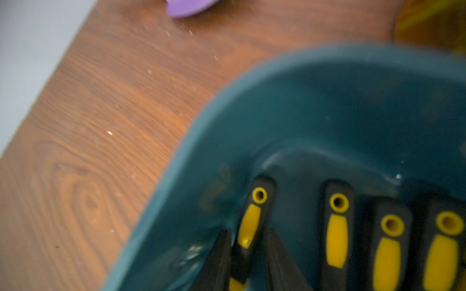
jaw alignment to the purple trowel	left: 6.4 cm and up: 13.0 cm
fingertips to the purple trowel along approach axis	15.1 cm
